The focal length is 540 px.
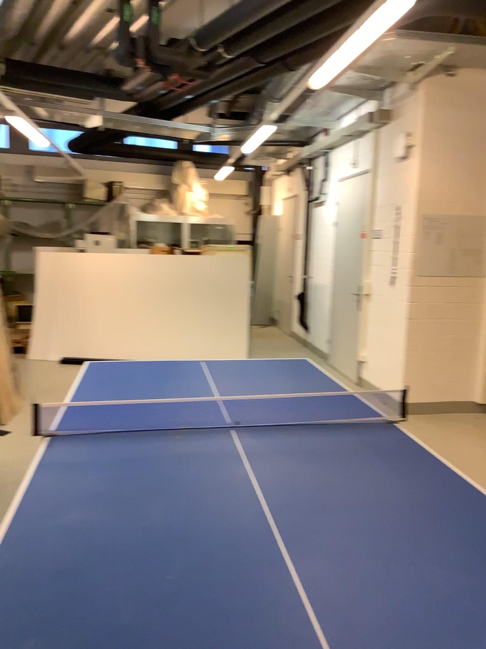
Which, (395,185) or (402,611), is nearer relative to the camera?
(402,611)

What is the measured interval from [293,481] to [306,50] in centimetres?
353

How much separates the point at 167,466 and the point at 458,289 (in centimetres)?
376

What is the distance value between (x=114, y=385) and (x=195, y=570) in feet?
5.44

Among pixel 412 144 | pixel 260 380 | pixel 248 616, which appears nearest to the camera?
pixel 248 616

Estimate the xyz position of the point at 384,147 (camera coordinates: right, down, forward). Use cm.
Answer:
(129, -154, 489)

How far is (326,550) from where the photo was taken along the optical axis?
1.42 metres

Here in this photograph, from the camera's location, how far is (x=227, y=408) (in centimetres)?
236

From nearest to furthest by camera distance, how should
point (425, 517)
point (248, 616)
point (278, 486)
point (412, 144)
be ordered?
point (248, 616) < point (425, 517) < point (278, 486) < point (412, 144)

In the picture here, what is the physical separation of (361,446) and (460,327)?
3175 mm

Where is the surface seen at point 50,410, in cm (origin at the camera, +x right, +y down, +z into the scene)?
(-78, 38, 221)

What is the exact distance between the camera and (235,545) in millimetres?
1437

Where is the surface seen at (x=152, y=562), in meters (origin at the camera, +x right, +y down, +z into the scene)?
(-0.22, 0.61, 1.34)

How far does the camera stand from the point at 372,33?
306 cm

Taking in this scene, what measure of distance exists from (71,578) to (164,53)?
3870 mm

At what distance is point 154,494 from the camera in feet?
5.59

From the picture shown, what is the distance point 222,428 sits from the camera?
227 centimetres

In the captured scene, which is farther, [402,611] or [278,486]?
[278,486]

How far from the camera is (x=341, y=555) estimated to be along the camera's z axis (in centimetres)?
140

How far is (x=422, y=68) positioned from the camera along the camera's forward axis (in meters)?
4.38

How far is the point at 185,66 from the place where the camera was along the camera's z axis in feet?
14.2

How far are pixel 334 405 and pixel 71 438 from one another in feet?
3.74

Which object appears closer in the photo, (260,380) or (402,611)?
(402,611)
